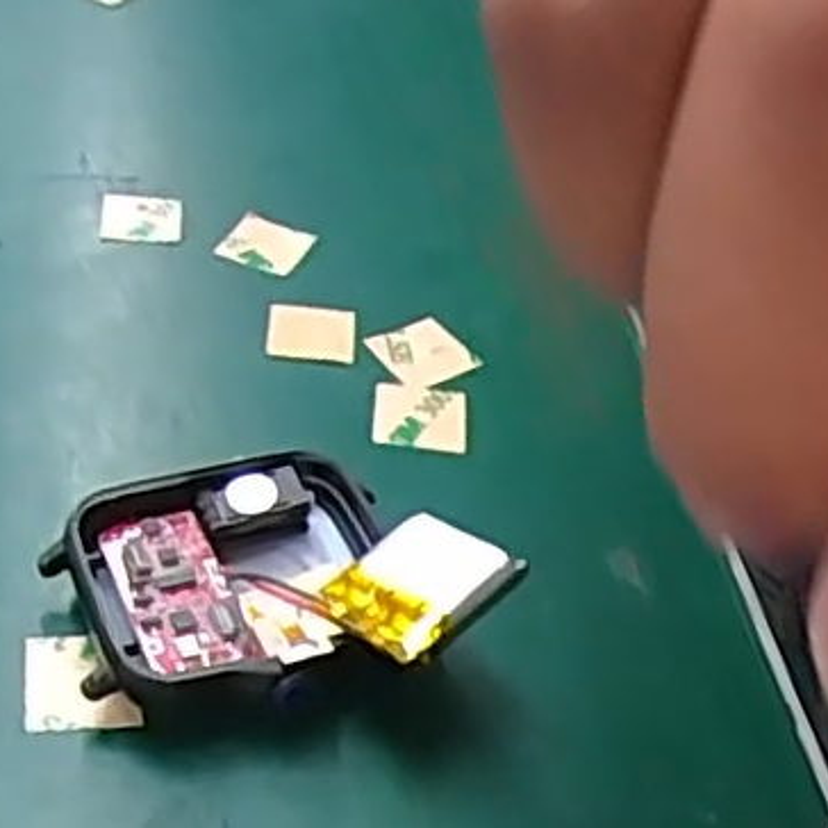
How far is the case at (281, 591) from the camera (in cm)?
19.0
